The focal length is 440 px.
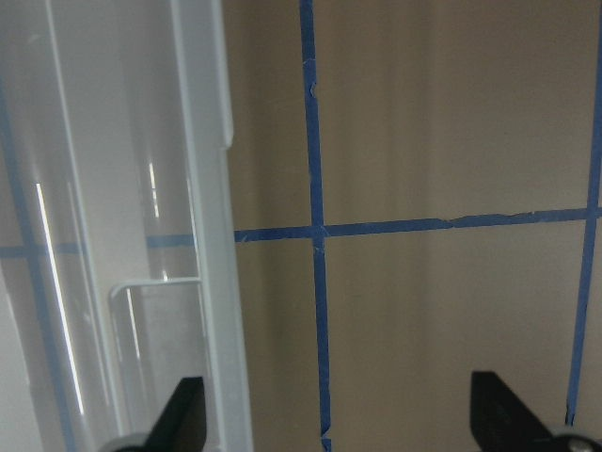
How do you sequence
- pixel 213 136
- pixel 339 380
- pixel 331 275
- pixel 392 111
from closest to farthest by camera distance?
pixel 213 136, pixel 392 111, pixel 331 275, pixel 339 380

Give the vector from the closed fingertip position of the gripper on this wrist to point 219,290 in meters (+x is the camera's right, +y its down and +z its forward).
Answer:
(-0.053, -0.026, 0.054)

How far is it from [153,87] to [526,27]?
0.957ft

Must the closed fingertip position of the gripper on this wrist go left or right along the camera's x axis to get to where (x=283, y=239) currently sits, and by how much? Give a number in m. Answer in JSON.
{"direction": "left", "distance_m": 0.028}

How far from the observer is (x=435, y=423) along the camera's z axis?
41.9cm

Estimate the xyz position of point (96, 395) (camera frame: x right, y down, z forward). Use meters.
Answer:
(-0.186, 0.153, 0.393)

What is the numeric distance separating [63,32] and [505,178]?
36.4cm

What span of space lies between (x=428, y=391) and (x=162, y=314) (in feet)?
0.833

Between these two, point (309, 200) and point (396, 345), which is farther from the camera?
point (396, 345)

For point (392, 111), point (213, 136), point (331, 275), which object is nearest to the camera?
point (213, 136)

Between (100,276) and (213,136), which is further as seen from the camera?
(100,276)

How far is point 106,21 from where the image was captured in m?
0.322

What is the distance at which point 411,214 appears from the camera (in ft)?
1.210

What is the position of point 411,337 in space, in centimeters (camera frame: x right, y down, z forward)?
(9.8, 10.1, 39.6)

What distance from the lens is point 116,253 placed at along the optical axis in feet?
1.191

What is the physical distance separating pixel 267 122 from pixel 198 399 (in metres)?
0.249

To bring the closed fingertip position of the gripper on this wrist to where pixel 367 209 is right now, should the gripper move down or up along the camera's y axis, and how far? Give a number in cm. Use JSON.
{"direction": "up", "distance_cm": 7.1}

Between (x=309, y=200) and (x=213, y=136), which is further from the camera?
(x=309, y=200)

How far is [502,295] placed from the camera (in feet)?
1.282

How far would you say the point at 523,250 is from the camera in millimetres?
382

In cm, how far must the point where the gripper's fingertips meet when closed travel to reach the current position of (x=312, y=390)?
26.1

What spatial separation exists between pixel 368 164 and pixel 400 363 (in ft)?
0.607

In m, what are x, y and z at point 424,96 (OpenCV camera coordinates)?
(0.096, -0.103, 0.347)

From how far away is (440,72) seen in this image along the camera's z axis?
34.3cm

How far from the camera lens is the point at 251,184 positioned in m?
0.356

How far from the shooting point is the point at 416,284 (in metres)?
0.384

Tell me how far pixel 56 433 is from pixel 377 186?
0.366m
